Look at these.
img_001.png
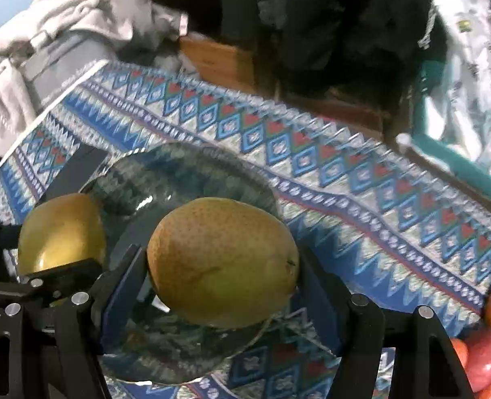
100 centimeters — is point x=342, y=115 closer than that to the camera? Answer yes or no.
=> yes
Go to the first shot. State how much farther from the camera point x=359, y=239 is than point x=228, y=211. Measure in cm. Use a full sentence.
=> Relative to point x=228, y=211, point x=359, y=239 is further back by 11.3 centimeters.
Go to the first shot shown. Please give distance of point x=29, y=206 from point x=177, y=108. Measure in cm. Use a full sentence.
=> The distance from point x=29, y=206 to point x=177, y=108 is 28.8 centimeters.
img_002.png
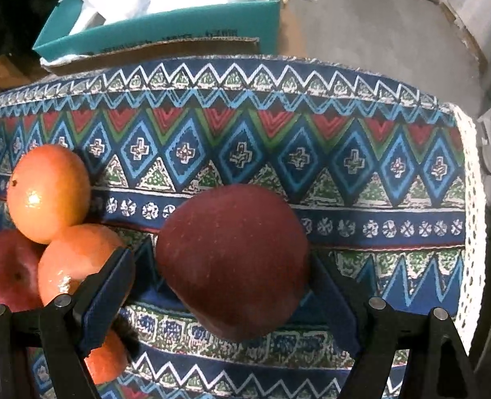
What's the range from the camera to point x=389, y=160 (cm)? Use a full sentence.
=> The estimated depth of point x=389, y=160 from the camera is 14.4 centimeters.
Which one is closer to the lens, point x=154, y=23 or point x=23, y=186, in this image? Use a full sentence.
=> Of point x=154, y=23 and point x=23, y=186, the lower depth value goes to point x=23, y=186.
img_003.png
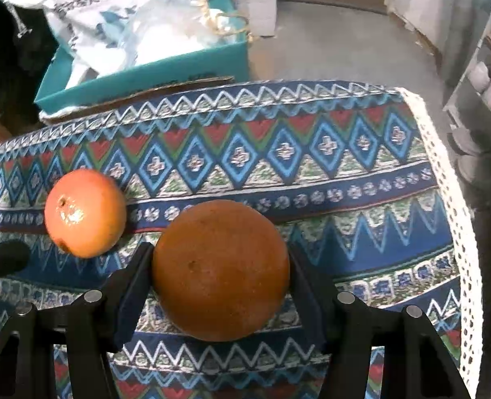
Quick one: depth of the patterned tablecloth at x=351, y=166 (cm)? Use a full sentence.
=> The camera is separated from the patterned tablecloth at x=351, y=166 by 18.9 centimeters.
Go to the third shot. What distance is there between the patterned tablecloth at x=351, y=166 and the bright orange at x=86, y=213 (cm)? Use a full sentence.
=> Going straight from the patterned tablecloth at x=351, y=166 to the bright orange at x=86, y=213 covers 19.9 centimeters.
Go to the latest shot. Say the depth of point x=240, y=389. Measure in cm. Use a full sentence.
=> The picture puts point x=240, y=389 at a depth of 13.5 centimeters.
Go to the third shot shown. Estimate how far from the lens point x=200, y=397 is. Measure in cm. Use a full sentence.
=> The range from the camera to point x=200, y=397 is 13.2 centimeters.
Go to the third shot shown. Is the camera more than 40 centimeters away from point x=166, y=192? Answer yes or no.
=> no
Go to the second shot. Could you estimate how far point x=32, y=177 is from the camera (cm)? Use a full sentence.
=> The scene depth at point x=32, y=177 is 10.5 centimeters.
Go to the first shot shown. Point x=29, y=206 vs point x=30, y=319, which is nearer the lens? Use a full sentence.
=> Of point x=29, y=206 and point x=30, y=319, nearest the camera position is point x=30, y=319.
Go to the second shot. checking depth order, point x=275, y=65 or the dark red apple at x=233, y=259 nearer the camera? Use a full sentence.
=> Looking at point x=275, y=65 and the dark red apple at x=233, y=259, the camera sits closer to the dark red apple at x=233, y=259.
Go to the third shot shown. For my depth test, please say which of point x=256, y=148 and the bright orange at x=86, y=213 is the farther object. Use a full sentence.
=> Looking at point x=256, y=148 and the bright orange at x=86, y=213, the one further back is point x=256, y=148.
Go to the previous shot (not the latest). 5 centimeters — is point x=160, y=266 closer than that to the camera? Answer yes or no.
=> no
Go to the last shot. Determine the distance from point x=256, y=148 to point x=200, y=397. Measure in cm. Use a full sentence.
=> Between point x=256, y=148 and point x=200, y=397, the distance is 19.5 centimeters.
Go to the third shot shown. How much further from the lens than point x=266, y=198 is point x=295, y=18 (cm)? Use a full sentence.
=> Compared with point x=266, y=198, point x=295, y=18 is farther from the lens by 76.7 centimeters.
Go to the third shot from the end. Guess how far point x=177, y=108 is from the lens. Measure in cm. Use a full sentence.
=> The camera is separated from point x=177, y=108 by 33.9 centimeters.
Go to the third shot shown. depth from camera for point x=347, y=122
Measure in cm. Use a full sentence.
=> The distance from the camera to point x=347, y=122 is 19.4 centimeters.
